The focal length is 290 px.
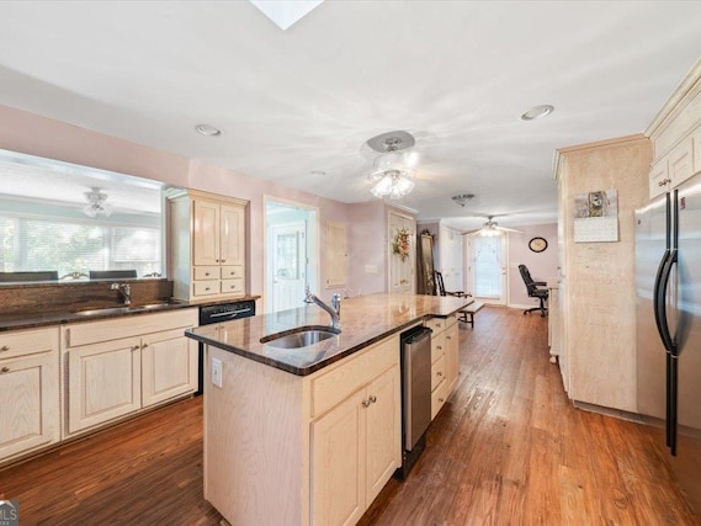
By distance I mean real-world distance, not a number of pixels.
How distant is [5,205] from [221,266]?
15.2 ft

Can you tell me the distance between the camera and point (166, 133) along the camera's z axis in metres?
2.28

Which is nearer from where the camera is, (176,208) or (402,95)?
(402,95)

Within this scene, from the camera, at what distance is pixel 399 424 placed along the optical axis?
176cm

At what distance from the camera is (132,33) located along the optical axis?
1273 millimetres

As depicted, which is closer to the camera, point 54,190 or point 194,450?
point 194,450

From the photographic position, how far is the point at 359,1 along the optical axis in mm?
1167

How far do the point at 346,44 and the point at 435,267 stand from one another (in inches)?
260

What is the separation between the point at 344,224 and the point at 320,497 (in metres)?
4.13

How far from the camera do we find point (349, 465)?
131cm

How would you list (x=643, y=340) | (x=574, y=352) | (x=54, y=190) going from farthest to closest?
1. (x=54, y=190)
2. (x=574, y=352)
3. (x=643, y=340)

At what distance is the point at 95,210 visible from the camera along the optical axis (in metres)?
4.37

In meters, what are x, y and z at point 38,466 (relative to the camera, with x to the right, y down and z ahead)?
(-2.01, 1.31, 1.75)

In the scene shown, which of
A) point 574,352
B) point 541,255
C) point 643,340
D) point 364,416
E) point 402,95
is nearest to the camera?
point 364,416

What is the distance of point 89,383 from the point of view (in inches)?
79.2

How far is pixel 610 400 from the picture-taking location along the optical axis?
258cm

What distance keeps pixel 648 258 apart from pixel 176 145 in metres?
3.72

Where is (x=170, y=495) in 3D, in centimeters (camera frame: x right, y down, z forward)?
(-102, 131, 158)

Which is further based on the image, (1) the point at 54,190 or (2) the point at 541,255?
(2) the point at 541,255

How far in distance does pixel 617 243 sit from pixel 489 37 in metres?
2.16

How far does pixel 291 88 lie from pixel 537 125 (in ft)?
5.99

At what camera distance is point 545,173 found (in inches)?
136

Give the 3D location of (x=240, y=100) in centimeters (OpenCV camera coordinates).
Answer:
(-71, -104, 183)
